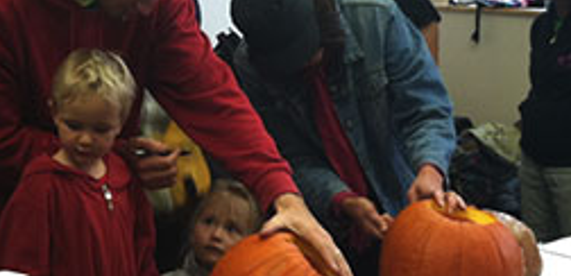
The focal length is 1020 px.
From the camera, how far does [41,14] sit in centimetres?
178

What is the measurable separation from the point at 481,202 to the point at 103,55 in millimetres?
1527

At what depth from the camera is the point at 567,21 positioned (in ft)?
9.14

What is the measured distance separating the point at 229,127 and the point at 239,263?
1.60ft

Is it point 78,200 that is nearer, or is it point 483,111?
point 78,200

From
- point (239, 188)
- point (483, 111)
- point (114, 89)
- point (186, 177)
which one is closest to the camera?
point (114, 89)

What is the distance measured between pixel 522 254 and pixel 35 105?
0.90m

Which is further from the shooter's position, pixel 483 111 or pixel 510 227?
pixel 483 111

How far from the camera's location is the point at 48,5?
5.84ft

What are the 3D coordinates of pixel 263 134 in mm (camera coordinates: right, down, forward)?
(-42, -6, 1950)

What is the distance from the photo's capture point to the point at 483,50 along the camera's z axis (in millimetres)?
3273

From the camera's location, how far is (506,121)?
316 centimetres

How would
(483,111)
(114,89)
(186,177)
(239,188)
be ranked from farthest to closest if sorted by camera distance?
(483,111) → (186,177) → (239,188) → (114,89)

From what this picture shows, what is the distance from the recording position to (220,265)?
5.08 ft

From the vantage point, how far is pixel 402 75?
2.33 meters

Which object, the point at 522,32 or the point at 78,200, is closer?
the point at 78,200

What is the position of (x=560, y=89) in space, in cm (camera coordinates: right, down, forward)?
(72, -13, 272)

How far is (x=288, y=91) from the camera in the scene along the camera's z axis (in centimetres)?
227

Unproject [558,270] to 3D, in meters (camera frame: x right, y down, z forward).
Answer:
(0.58, 0.28, 2.19)

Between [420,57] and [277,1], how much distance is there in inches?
17.8

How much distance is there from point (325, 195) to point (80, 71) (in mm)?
695

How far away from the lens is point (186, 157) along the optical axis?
2676mm

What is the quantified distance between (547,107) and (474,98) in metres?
0.57
